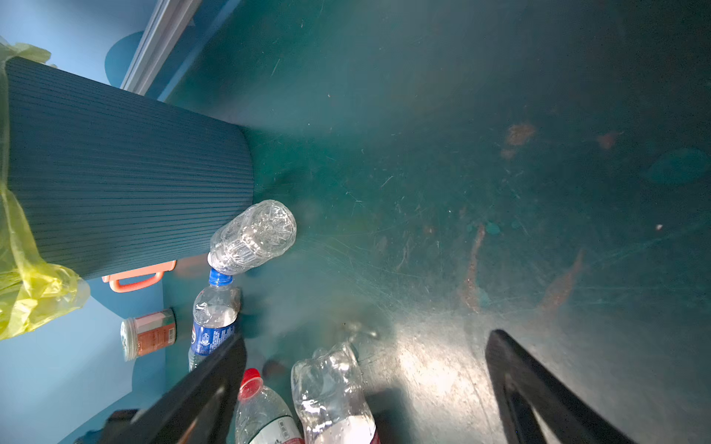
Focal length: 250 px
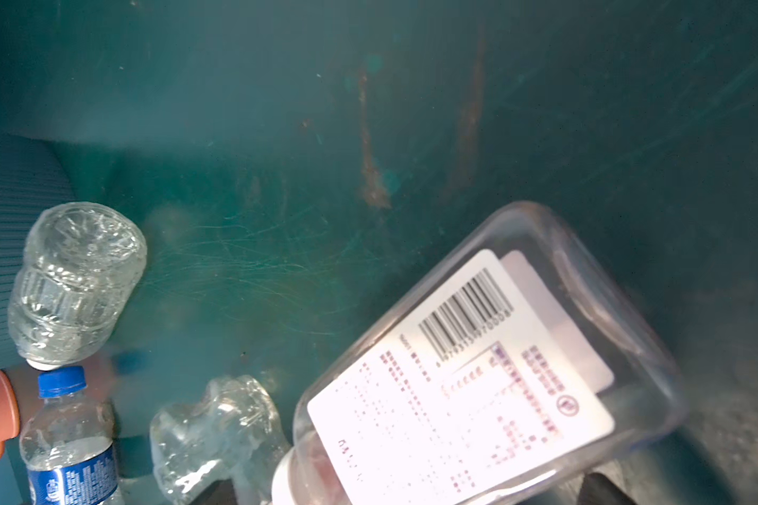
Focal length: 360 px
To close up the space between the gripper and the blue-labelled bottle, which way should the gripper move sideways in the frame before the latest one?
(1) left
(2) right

(1)

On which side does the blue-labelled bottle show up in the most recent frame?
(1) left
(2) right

(1)

